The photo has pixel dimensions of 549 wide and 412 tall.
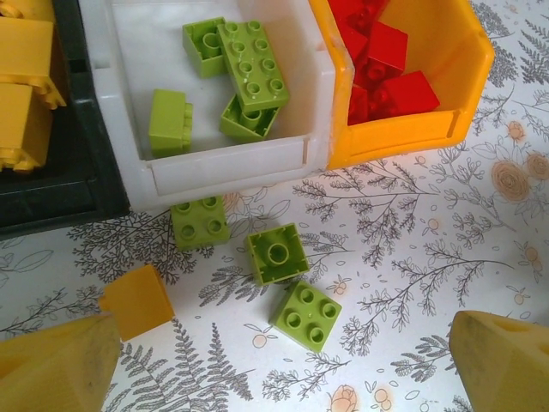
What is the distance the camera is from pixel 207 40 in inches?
9.30

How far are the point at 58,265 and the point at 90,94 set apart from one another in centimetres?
10.6

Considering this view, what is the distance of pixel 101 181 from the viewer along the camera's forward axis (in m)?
0.167

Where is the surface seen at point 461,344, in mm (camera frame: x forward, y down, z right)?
(89, 37, 50)

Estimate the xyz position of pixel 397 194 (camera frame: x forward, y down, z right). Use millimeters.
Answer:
(262, -10, 95)

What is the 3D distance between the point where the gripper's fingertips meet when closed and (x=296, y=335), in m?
0.110

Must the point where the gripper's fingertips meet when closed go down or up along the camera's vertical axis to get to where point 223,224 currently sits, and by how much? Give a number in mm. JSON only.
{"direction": "up", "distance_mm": 23}

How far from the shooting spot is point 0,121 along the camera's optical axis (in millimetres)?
176

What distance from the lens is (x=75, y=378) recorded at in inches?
3.01

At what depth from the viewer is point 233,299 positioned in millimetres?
211

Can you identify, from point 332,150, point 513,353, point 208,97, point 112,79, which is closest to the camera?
point 513,353

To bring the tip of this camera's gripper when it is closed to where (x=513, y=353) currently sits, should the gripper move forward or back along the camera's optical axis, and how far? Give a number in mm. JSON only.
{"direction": "back", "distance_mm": 24}

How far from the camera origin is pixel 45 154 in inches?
8.07

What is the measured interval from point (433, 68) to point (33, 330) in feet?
1.043

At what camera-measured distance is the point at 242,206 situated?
230mm

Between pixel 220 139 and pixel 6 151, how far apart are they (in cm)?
12.1

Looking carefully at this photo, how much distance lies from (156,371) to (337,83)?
193mm

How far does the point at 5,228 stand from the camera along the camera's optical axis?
16.4 centimetres

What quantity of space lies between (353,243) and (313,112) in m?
0.100

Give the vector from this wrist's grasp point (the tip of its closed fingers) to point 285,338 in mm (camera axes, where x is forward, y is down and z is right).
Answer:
(118, 49, 3)

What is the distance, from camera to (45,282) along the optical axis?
0.189 meters

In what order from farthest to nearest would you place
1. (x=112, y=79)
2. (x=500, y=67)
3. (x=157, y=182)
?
(x=500, y=67), (x=157, y=182), (x=112, y=79)

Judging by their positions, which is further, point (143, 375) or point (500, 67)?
point (500, 67)

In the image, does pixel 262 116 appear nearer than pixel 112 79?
No

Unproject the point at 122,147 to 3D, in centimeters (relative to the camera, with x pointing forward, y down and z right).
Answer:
(16.2, -2.9, -7.6)

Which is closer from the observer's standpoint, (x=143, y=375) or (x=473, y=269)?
(x=143, y=375)
